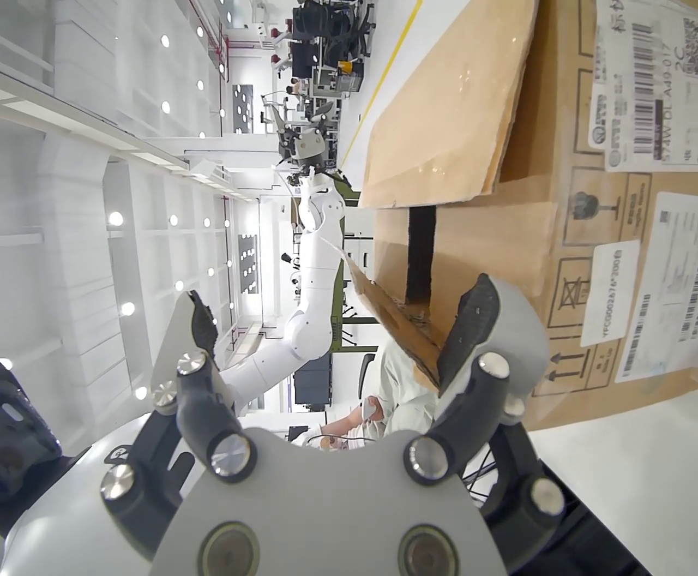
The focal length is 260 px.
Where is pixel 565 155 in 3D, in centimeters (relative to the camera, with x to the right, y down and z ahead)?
(8.9, -4.9, 9.5)

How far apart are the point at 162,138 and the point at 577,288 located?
6751 millimetres

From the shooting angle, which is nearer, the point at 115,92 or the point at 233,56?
the point at 115,92

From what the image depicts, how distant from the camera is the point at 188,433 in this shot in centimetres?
6.3

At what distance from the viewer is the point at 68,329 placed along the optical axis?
384.7cm

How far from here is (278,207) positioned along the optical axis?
6995 mm

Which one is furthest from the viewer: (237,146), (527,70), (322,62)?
(237,146)

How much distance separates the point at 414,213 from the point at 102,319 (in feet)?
19.558

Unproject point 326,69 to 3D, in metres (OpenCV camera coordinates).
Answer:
(-0.190, -2.972, 3.537)

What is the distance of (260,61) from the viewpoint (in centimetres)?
589.8

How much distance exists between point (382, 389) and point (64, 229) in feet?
18.023

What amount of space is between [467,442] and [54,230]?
5.735 metres

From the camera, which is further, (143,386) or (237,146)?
(237,146)

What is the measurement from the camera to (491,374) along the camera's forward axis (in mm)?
70

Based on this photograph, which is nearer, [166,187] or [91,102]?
[91,102]

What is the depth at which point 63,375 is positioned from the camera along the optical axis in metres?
3.756

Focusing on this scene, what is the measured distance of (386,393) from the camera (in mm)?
797

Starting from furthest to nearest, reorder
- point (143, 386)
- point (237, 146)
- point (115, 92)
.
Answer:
point (237, 146) > point (143, 386) > point (115, 92)

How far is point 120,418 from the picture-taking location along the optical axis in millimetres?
4548

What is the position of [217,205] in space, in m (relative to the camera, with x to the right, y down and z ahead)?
(-3.505, -2.092, 7.344)

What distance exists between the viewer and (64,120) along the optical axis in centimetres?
355.1

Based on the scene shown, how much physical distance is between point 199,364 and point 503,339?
9.4 cm

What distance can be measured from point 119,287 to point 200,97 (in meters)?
4.693
